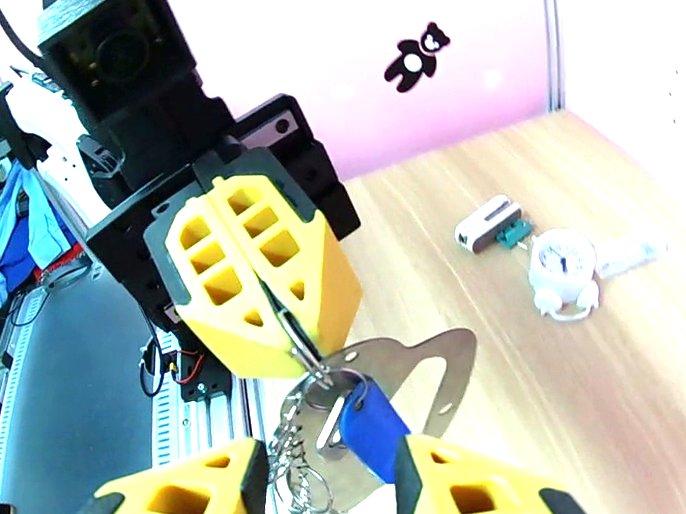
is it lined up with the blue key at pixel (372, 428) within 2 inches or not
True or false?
True.
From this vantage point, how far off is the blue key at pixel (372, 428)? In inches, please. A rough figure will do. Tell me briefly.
The blue key at pixel (372, 428) is at a depth of 5 inches.
